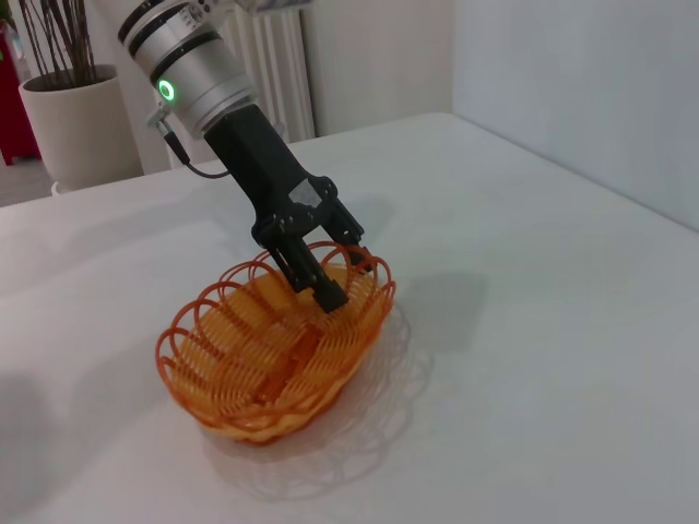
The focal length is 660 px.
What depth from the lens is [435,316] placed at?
0.46 meters

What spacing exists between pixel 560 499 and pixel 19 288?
1.484ft

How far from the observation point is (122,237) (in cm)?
61.9

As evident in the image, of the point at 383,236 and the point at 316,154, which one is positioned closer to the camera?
the point at 383,236

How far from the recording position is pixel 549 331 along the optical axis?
0.43 metres

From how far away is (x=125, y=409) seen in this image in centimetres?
40.7

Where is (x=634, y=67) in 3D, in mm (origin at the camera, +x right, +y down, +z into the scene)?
(226, -160, 544)

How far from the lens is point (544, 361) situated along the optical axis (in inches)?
16.09

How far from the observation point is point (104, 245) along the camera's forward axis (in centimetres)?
60.8

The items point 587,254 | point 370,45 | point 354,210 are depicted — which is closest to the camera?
point 587,254

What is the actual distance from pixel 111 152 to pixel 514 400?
1649 mm

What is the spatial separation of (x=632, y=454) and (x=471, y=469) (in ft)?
0.27

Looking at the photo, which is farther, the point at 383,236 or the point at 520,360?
the point at 383,236

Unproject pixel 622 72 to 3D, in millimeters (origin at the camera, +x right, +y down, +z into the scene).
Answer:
(221, -159, 557)

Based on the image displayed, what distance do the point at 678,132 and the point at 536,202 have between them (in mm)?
129

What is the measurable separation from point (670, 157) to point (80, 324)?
475 mm

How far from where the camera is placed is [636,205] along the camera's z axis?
57.8 cm

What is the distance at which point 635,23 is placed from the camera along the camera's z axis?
531 millimetres

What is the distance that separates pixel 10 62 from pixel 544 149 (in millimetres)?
2378

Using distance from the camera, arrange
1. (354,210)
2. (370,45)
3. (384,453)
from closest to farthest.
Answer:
(384,453)
(354,210)
(370,45)

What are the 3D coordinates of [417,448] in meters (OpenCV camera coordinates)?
(0.033, 0.099, 0.356)

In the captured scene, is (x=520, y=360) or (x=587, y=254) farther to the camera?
(x=587, y=254)

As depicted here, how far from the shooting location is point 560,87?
2.085ft
